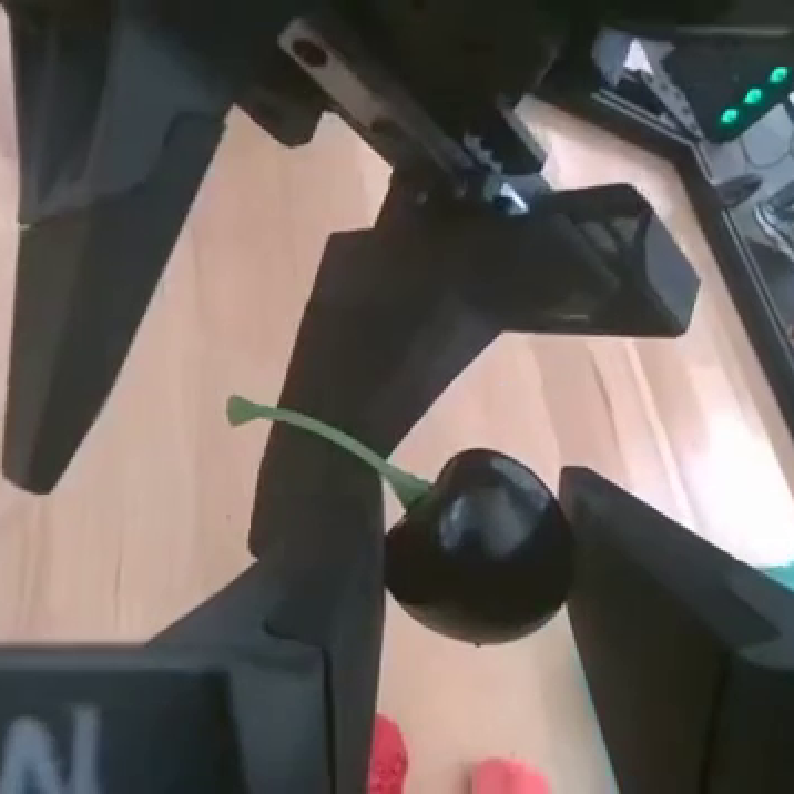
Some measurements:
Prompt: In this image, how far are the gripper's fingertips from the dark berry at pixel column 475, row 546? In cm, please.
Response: Around 1.4 cm to the dark berry at pixel column 475, row 546.

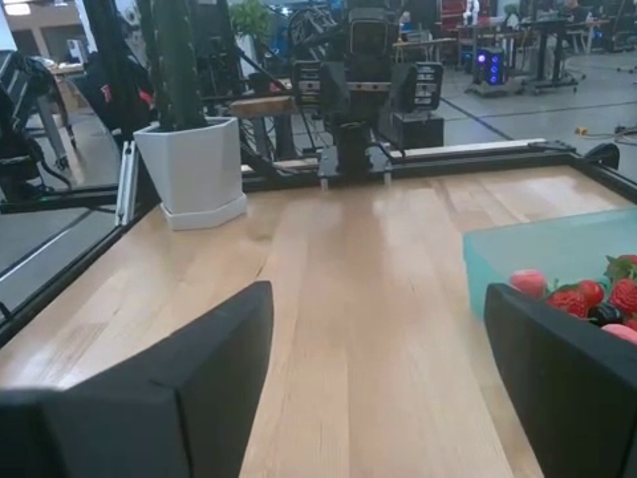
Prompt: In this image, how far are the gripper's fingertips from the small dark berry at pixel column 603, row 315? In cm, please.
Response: Around 25.9 cm to the small dark berry at pixel column 603, row 315.

